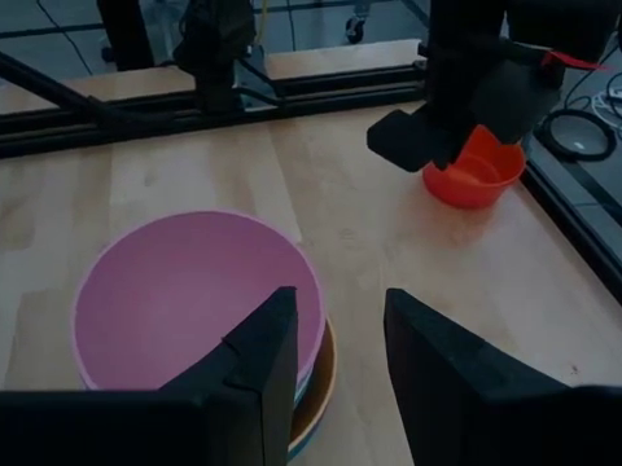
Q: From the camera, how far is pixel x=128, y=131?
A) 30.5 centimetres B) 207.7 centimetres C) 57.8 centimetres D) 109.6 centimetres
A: C
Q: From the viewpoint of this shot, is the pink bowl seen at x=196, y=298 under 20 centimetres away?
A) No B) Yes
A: A
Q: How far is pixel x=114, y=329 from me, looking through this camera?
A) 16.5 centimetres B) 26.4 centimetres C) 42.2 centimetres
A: B
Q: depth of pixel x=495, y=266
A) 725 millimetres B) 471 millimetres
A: B
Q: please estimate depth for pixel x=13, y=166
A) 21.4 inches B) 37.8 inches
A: A
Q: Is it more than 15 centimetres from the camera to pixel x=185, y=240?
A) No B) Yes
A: B
